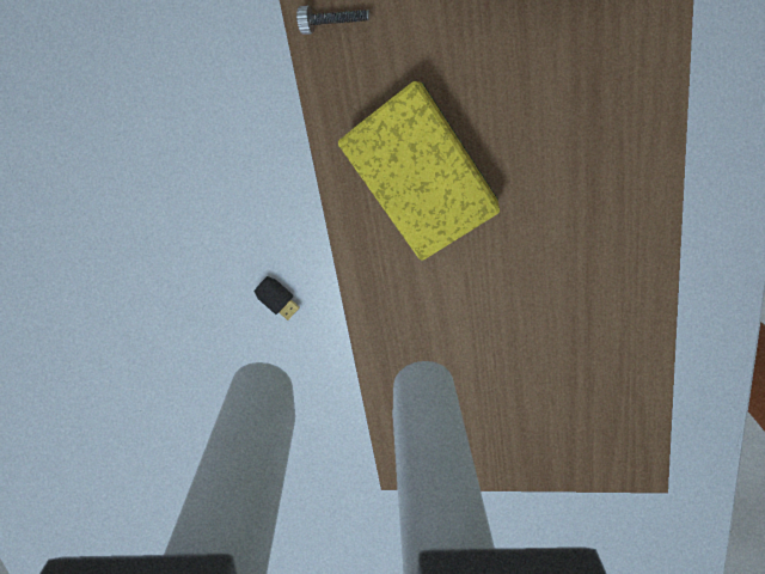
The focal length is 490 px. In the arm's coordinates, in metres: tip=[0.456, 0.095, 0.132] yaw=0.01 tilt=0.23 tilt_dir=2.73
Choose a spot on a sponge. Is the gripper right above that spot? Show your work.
Sponge: at (420, 171)
Where the gripper would land: (428, 204)
Error right in the picture ~ -0.005 m
Error up in the picture ~ 0.019 m
Picture right, in the arm's axes = (cos(yaw), sin(yaw)) = (cos(0.01), sin(0.01)) = (1.000, 0.010)
Picture up, in the arm's axes = (-sin(yaw), cos(yaw)) = (-0.010, 1.000)
Move = error right * picture right + error up * picture up = -0.005 * (1.000, 0.010) + 0.019 * (-0.010, 1.000) = (-0.005, 0.019) m
Target = tip + move = (0.456, 0.095) + (-0.005, 0.019) = (0.451, 0.114) m
Distance to move = sqrt((-0.005)**2 + 0.019**2) = 0.01965 m
Lined up (within 0.02 m)? 0.01965 < 0.02, so yes
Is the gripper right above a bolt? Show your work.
Bolt: at (326, 18)
Where the gripper would land: (428, 204)
Error right in the picture ~ -0.063 m
Error up in the picture ~ 0.100 m
Picture right, in the arm's axes = (cos(yaw), sin(yaw)) = (cos(0.01), sin(0.01)) = (1.000, 0.010)
Picture up, in the arm's axes = (-sin(yaw), cos(yaw)) = (-0.010, 1.000)
Move = error right * picture right + error up * picture up = -0.063 * (1.000, 0.010) + 0.100 * (-0.010, 1.000) = (-0.064, 0.099) m
Target = tip + move = (0.456, 0.095) + (-0.064, 0.099) = (0.392, 0.194) m
Distance to move = sqrt((-0.064)**2 + 0.099**2) = 0.118 m
Lined up (within 0.02 m)? 0.118 >= 0.02, so no
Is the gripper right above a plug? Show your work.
Plug: at (276, 298)
Where the gripper would land: (428, 204)
Error right in the picture ~ -0.108 m
Error up in the picture ~ -0.077 m
Picture right, in the arm's axes = (cos(yaw), sin(yaw)) = (cos(0.01), sin(0.01)) = (1.000, 0.010)
Picture up, in the arm's axes = (-sin(yaw), cos(yaw)) = (-0.010, 1.000)
Move = error right * picture right + error up * picture up = -0.108 * (1.000, 0.010) + (-0.077) * (-0.010, 1.000) = (-0.107, -0.078) m
Target = tip + move = (0.456, 0.095) + (-0.107, -0.078) = (0.349, 0.017) m
Distance to move = sqrt((-0.107)**2 + (-0.078)**2) = 0.132 m
Lined up (within 0.02 m)? 0.132 >= 0.02, so no
